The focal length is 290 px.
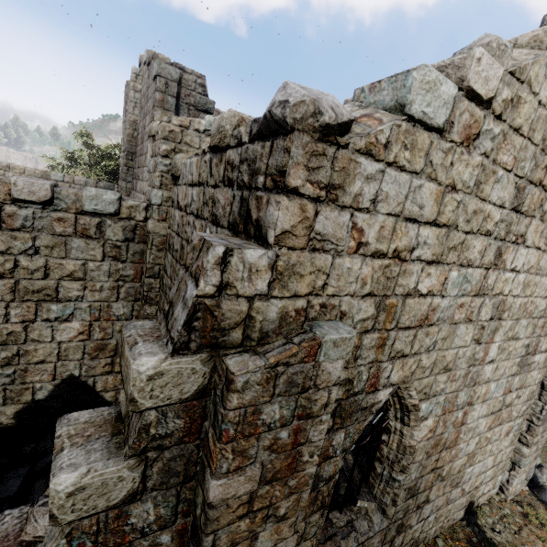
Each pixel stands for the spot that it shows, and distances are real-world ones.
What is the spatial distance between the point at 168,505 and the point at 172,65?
1150cm

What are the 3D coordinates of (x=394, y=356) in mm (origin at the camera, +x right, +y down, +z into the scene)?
(1692, 1166, 4150)

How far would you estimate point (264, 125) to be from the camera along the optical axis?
268 centimetres

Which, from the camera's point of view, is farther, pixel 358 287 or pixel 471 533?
pixel 471 533

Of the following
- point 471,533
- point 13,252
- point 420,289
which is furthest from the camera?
point 471,533

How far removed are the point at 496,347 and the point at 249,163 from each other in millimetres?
6073

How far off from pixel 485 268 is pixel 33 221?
8.11 meters

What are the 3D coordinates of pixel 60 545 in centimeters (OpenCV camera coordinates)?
(-171, 218, 234)

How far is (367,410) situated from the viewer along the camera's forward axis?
4.21 m

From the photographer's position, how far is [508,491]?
844cm

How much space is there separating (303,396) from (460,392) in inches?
175

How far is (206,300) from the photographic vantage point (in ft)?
7.81

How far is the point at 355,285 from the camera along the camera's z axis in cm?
327

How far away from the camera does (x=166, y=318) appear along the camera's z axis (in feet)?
9.06

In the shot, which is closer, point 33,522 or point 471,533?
point 33,522

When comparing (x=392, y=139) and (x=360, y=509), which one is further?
(x=360, y=509)

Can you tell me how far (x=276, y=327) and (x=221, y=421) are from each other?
94cm

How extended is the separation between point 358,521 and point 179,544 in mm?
3962

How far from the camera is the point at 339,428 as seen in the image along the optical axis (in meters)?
3.95

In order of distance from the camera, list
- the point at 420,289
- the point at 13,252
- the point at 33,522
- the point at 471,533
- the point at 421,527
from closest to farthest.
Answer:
the point at 33,522, the point at 420,289, the point at 13,252, the point at 421,527, the point at 471,533

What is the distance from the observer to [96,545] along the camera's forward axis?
2.52 meters

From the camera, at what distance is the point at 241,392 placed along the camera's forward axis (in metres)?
2.42

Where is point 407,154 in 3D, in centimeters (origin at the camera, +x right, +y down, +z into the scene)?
(140, -124, 308)
